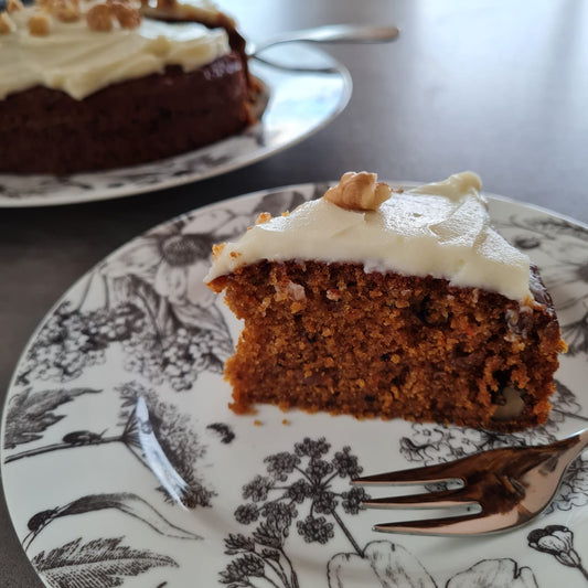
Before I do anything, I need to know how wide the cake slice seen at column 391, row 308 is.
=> 65 mm
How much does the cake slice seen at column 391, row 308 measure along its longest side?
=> 103 mm
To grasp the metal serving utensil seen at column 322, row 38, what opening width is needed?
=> 23 mm
